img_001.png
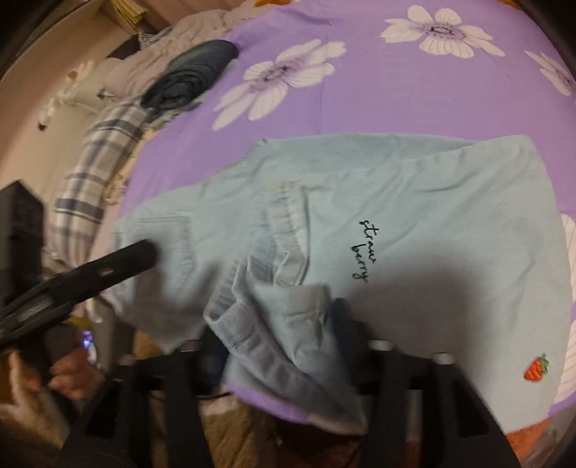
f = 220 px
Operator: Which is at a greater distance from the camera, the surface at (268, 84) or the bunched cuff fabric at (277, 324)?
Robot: surface at (268, 84)
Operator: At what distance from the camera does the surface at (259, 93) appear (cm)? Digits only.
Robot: 28.4
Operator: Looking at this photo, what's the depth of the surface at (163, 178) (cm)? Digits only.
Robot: 32.5
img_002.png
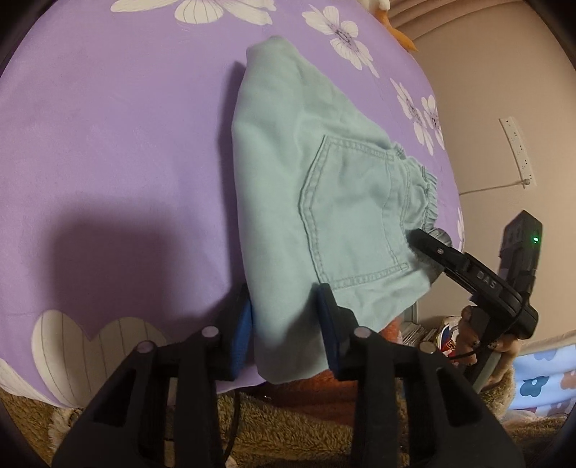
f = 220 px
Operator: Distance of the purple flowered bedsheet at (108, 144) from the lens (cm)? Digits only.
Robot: 8.2
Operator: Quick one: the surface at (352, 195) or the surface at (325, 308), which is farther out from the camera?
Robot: surface at (352, 195)
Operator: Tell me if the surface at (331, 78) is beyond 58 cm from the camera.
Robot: No.
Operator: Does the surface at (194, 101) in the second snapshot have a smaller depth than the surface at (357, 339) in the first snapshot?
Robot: No.
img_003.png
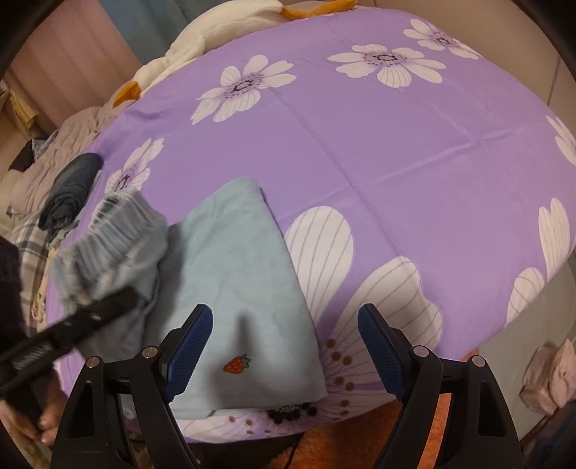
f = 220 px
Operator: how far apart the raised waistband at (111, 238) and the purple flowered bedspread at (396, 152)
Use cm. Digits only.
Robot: 26.4
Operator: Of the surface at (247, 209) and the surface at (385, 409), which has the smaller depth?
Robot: surface at (385, 409)
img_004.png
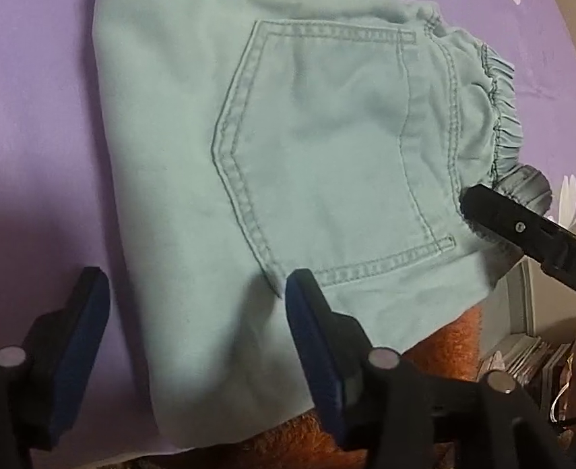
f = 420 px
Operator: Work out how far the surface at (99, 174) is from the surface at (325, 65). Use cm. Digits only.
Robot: 9.6
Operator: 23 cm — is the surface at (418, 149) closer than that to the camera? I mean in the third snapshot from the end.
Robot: No.
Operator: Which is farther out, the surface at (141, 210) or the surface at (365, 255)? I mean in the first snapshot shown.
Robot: surface at (141, 210)
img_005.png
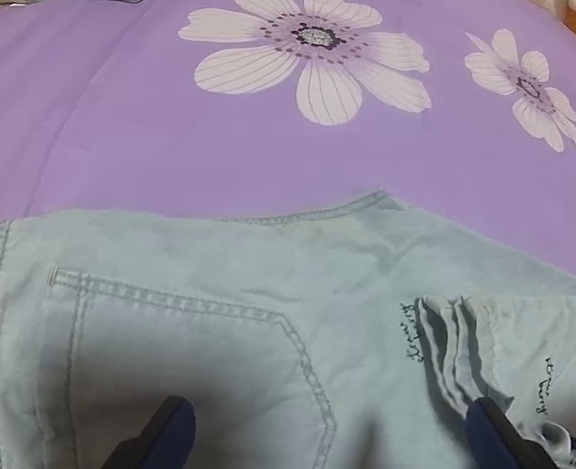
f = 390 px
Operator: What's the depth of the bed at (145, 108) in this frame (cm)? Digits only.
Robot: 23.2
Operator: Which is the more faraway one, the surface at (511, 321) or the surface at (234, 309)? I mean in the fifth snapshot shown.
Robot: surface at (511, 321)
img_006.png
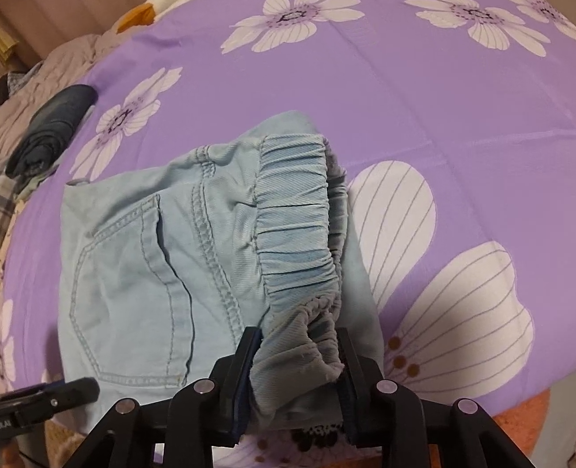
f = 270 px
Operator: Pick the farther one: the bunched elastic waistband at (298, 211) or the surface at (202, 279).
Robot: surface at (202, 279)
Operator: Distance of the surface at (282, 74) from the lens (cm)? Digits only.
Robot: 25.1
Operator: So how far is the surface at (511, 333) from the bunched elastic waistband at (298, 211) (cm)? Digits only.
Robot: 12.3
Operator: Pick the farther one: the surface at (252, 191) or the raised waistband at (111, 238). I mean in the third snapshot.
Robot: surface at (252, 191)
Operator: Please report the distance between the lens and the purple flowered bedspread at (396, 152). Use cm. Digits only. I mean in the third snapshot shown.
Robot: 18.4
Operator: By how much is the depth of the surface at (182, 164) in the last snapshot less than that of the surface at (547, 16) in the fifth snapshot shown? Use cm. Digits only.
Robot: 37.8
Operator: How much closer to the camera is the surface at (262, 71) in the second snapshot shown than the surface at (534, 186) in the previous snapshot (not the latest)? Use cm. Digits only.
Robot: 19.9
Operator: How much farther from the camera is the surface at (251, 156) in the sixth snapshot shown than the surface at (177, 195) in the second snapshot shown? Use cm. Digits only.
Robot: 3.7
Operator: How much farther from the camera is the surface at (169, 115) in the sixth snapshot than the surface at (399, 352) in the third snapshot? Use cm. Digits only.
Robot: 21.8
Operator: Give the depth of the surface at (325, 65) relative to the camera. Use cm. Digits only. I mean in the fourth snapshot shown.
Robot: 15.2
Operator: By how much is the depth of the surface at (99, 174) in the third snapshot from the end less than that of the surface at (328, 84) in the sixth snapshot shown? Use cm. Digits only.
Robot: 8.4
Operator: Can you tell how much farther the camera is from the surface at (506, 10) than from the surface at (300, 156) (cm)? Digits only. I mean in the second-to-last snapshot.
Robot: 25.4
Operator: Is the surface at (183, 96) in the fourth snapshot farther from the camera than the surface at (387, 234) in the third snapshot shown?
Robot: No.
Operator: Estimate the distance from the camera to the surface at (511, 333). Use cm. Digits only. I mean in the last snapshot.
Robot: 9.6
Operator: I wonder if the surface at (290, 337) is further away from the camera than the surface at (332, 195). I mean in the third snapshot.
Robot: No.
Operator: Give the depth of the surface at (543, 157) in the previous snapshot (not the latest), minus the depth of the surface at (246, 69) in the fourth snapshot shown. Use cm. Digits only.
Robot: 21.8
